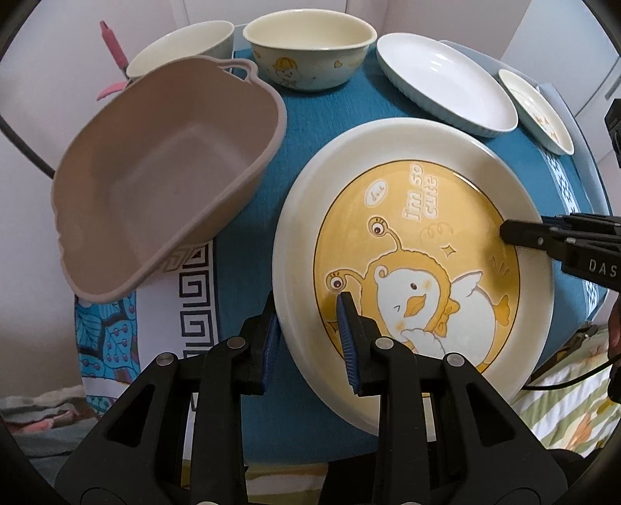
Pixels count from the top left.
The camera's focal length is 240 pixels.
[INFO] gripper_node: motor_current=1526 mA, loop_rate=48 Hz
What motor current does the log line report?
The log line reports a motor current of 1526 mA.

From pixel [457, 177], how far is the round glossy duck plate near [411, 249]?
2.9 in

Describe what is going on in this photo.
A pair of black gripper jaws reaches over a table covered with a blue cloth. Several dishes are set out on it, including bowls, plates and a brownish-pink basin. The view is curved like a wide-angle lens, and pale cabinets or walls show behind the table.

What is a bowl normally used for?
Holding food such as soup or rice.

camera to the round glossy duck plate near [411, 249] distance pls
5.6 in

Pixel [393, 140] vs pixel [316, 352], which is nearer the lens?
pixel [316, 352]

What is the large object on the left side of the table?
It is a brownish-pink basin with a scalloped rim.

